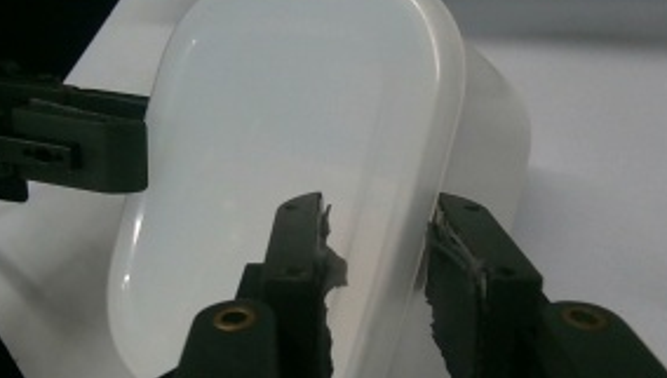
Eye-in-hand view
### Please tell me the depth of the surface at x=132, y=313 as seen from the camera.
16.7 centimeters

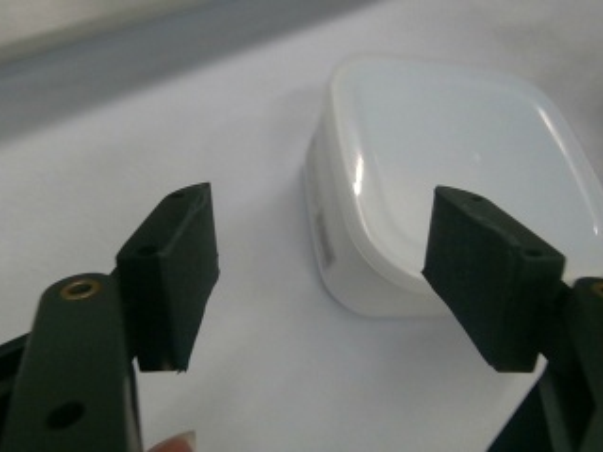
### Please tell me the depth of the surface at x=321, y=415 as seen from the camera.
16.8 centimeters

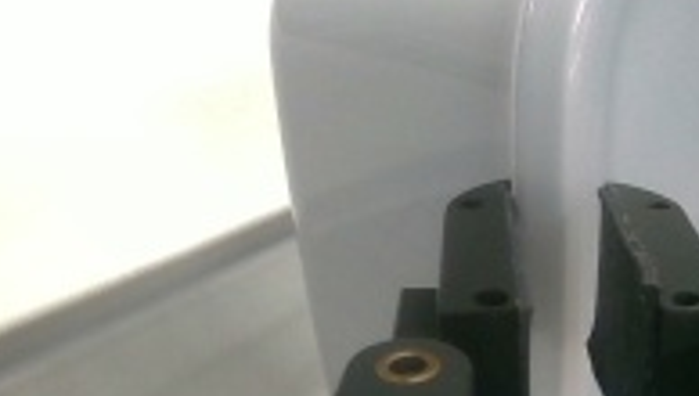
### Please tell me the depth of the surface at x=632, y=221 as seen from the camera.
9.6 centimeters

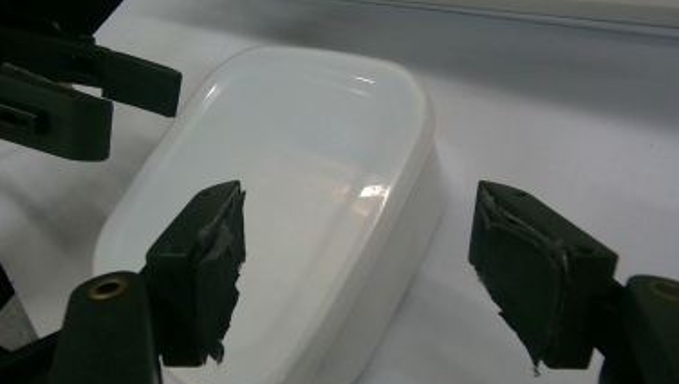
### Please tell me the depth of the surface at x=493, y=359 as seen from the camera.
14.1 centimeters

